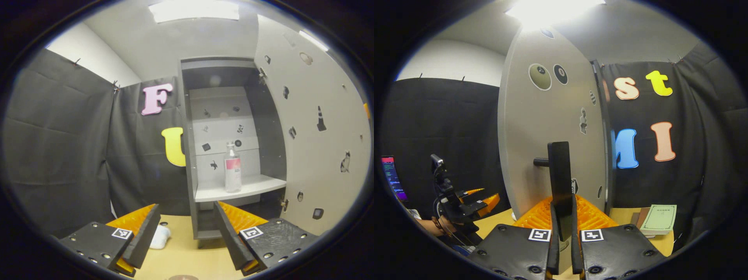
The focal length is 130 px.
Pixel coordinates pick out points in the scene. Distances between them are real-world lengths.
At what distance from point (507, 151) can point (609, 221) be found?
115 millimetres

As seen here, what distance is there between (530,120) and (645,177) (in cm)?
87.9

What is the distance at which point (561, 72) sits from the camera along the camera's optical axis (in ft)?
0.664

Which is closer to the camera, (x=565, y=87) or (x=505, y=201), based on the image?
(x=565, y=87)

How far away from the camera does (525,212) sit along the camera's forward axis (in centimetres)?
11.1

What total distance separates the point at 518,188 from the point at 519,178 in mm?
12

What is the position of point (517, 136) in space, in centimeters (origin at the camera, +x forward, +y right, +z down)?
(12.1, -4.4, -0.4)

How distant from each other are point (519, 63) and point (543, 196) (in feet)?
0.636

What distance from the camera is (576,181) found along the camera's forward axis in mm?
213

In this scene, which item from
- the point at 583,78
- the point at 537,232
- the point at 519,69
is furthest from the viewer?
the point at 583,78

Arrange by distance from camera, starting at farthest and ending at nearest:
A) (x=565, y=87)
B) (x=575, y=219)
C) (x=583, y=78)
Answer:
(x=583, y=78)
(x=565, y=87)
(x=575, y=219)

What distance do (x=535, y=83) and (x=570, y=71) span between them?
13.2 centimetres

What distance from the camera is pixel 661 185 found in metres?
0.602

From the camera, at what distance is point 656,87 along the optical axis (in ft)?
2.157

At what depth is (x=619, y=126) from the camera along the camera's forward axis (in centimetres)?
79.9

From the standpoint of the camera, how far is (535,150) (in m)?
0.139

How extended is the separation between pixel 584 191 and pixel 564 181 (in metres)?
0.147

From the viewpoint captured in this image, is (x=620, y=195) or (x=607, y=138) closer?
(x=607, y=138)

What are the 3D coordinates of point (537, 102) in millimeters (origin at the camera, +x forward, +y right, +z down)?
(150, -29, -53)

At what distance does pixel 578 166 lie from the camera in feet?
0.725

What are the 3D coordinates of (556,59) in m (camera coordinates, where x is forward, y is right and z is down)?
(0.196, -0.010, -0.179)

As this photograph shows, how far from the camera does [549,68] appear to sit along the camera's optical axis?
17.6cm

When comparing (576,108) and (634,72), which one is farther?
(634,72)
